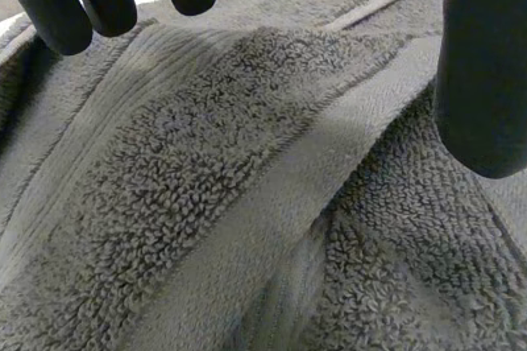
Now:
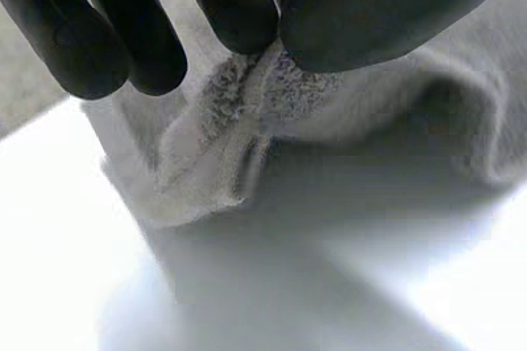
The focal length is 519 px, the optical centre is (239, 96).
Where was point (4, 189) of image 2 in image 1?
out of view
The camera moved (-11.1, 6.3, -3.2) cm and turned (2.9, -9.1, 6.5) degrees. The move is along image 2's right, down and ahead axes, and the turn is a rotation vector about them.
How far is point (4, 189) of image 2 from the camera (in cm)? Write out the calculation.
In image 1: out of view, so can't triangulate
Depth by eye ≈ 45.5 cm
